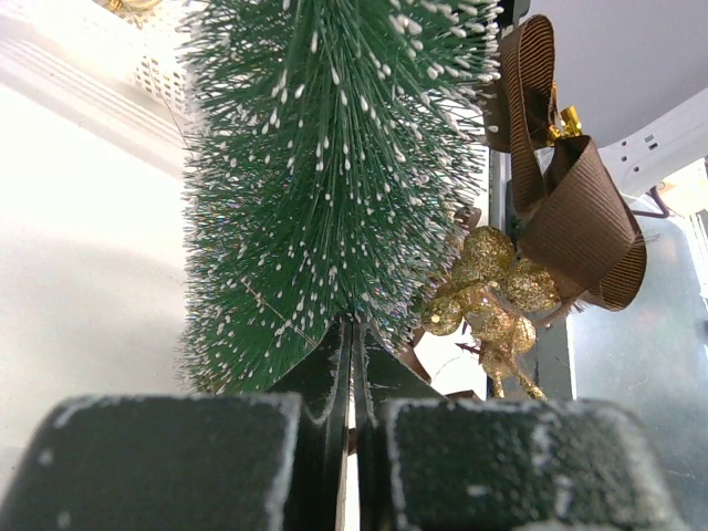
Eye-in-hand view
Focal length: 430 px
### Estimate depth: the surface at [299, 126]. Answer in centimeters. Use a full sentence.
The surface at [299, 126] is at a depth of 12.5 cm.

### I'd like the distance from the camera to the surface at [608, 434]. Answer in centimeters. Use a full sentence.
The surface at [608, 434] sits 3.2 cm from the camera.

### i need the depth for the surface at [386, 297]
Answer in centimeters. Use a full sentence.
Relative to the camera, the surface at [386, 297] sits at a depth of 15.3 cm.

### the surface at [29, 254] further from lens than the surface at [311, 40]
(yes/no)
yes

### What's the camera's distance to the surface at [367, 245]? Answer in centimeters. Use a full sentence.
The camera sees the surface at [367, 245] at a depth of 14.2 cm.

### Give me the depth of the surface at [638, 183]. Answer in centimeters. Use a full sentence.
In camera coordinates, the surface at [638, 183] has a depth of 47.0 cm.

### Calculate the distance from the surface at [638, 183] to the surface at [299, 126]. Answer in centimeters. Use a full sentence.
The estimated distance from the surface at [299, 126] to the surface at [638, 183] is 47.7 cm.

